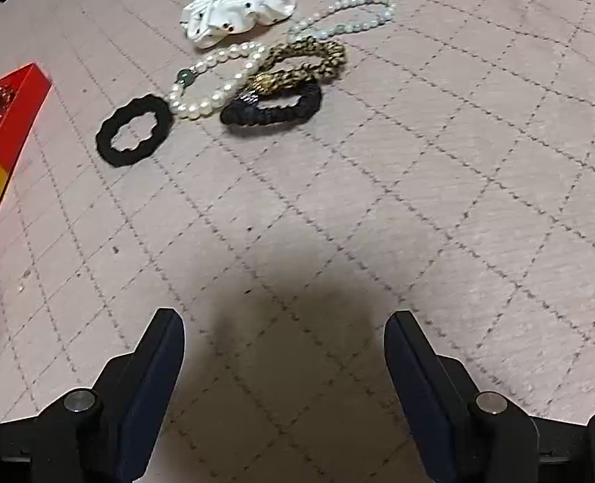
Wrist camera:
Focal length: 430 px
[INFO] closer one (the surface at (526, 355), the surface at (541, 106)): the surface at (526, 355)
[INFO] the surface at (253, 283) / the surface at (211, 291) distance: 2.0cm
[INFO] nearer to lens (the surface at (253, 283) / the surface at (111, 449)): the surface at (111, 449)
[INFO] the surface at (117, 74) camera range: 30.2cm
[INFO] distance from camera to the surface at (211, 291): 18.6cm
